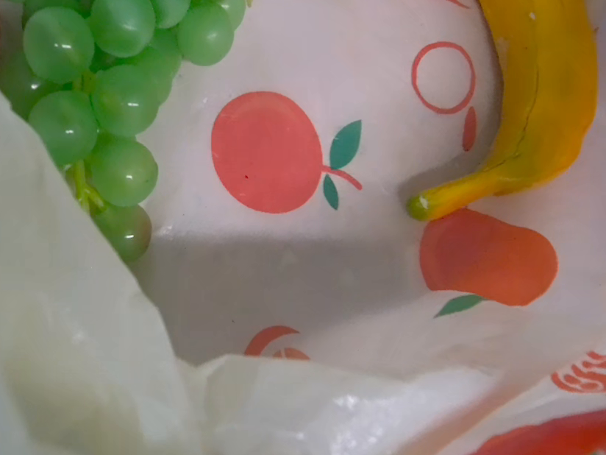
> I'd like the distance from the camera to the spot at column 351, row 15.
20.1 cm
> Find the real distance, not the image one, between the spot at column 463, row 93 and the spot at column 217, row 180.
11.1 cm
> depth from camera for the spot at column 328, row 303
17.7 cm
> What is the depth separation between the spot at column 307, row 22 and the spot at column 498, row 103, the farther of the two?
2.9 cm
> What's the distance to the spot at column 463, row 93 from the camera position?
21.6 cm
